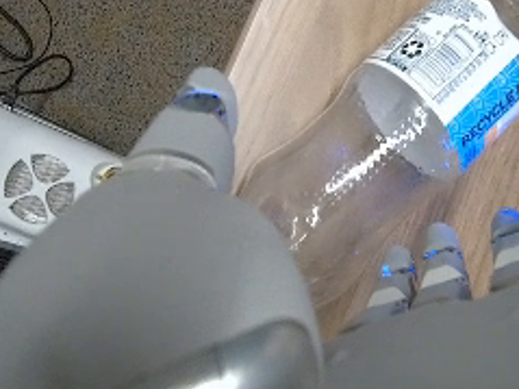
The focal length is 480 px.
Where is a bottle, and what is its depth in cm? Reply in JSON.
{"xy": [439, 90], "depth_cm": 19.9}
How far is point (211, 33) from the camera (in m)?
1.073
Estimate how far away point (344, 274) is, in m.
0.245
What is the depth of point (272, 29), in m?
0.247
